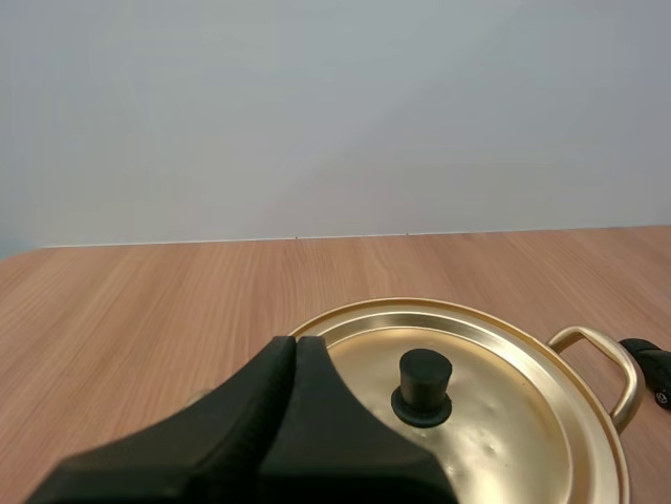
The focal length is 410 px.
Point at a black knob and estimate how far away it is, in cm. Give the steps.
Position in the image: (420, 401)
Endpoints: (421, 349), (421, 427)
Apparent size = 427 - 349 = 78 px
Physical size ~ 3.3 cm
Distance from the camera = focal length * physical size / apparent size = 410 * 3.3 / 78 = 17.3 cm
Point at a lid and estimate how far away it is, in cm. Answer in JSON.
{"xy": [525, 436], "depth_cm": 18.0}
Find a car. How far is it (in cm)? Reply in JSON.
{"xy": [653, 359], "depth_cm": 29.1}
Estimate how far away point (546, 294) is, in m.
0.399
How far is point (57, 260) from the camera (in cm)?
45.9
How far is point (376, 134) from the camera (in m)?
0.446
